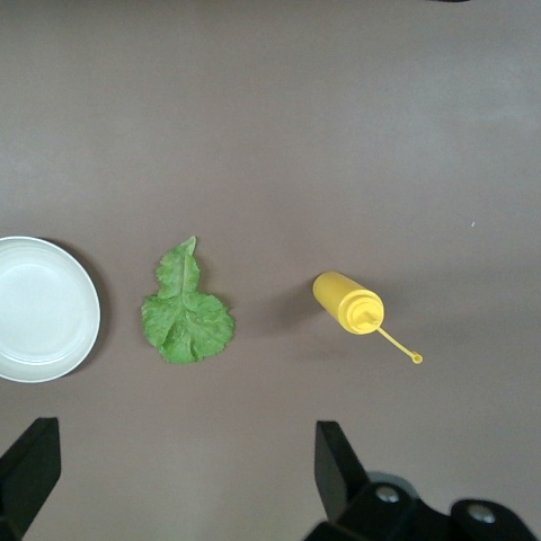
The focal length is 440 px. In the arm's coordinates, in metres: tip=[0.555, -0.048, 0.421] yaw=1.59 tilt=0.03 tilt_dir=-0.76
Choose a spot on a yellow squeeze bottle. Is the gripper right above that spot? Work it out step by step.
Yellow squeeze bottle: at (354, 304)
Going straight down, the gripper lands at: (215, 273)
Offset right in the picture ≈ 0.143 m
Offset up in the picture ≈ -0.014 m
Picture right, in the arm's axes = (cos(yaw), sin(yaw)) = (cos(1.59), sin(1.59)) = (-0.019, 1.000)
Picture up, in the arm's axes = (-sin(yaw), cos(yaw)) = (-1.000, -0.019)
Move = offset right × picture right + offset up × picture up = 0.143 × (-0.019, 1.000) + (-0.014) × (-1.000, -0.019) = (0.011, 0.143) m
Target = tip + move = (0.555, -0.048) + (0.011, 0.143) = (0.566, 0.095) m
Length of the move = √(0.011² + 0.143²) = 0.143 m
Lined up (within 0.02 m)? 0.143 ≥ 0.02, so no
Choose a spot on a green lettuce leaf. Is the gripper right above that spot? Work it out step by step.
Green lettuce leaf: at (188, 324)
Going straight down, the gripper lands at: (215, 273)
Offset right in the picture ≈ -0.036 m
Offset up in the picture ≈ -0.065 m
Picture right, in the arm's axes = (cos(yaw), sin(yaw)) = (cos(1.59), sin(1.59)) = (-0.019, 1.000)
Picture up, in the arm's axes = (-sin(yaw), cos(yaw)) = (-1.000, -0.019)
Move = offset right × picture right + offset up × picture up = -0.036 × (-0.019, 1.000) + (-0.065) × (-1.000, -0.019) = (0.066, -0.035) m
Target = tip + move = (0.555, -0.048) + (0.066, -0.035) = (0.621, -0.083) m
Length of the move = √(0.066² + (-0.035)²) = 0.075 m
Lined up (within 0.02 m)? 0.075 ≥ 0.02, so no
